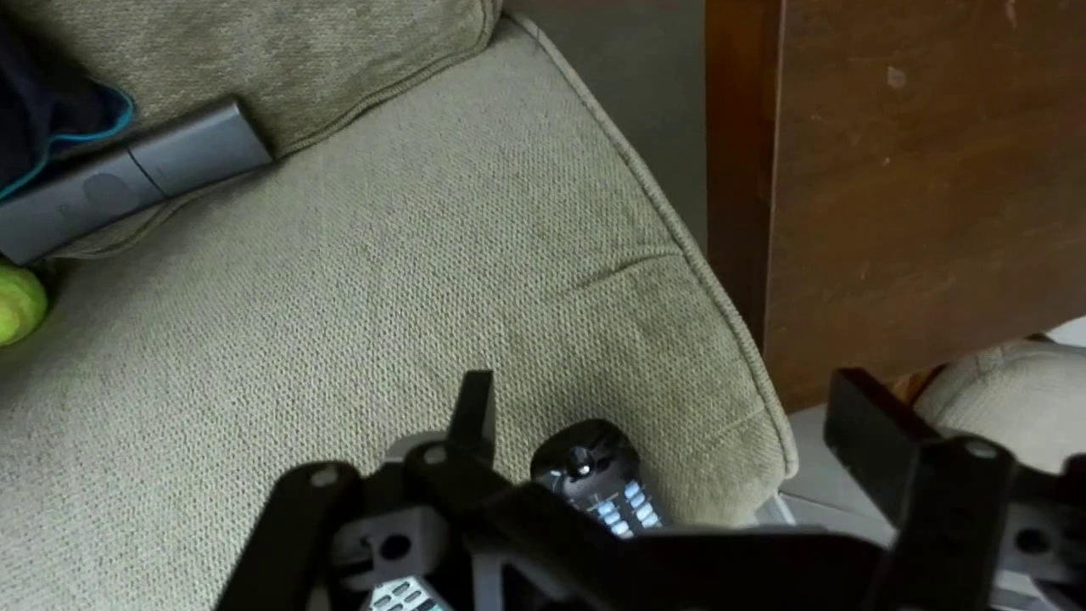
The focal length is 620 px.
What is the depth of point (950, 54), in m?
0.395
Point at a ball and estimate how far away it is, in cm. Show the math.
Pixel: (24, 302)
Endpoints: (23, 269), (23, 338)
Apparent size = 338 - 269 = 69 px
Actual size ~ 4.9 cm
Depth = focal length * actual size / apparent size = 620 * 4.9 / 69 = 44.0 cm
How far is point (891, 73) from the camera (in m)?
0.391
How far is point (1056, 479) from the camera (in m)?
0.113
